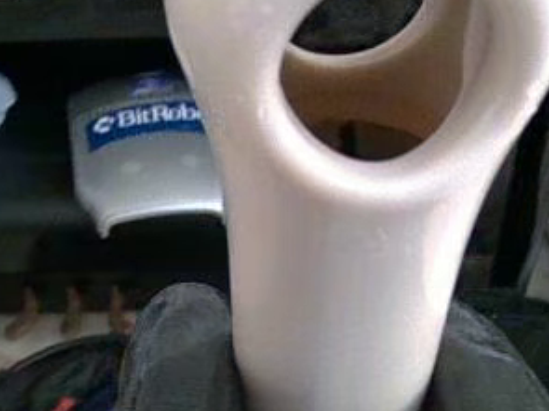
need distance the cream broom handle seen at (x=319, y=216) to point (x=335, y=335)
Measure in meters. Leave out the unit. 0.012
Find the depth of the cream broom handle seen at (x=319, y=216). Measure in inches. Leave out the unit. 2.4
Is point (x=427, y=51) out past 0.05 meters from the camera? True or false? True
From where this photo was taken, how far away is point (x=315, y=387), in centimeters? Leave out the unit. 7.0
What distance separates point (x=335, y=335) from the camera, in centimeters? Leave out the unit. 6.6
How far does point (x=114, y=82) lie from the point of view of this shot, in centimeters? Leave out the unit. 80.8
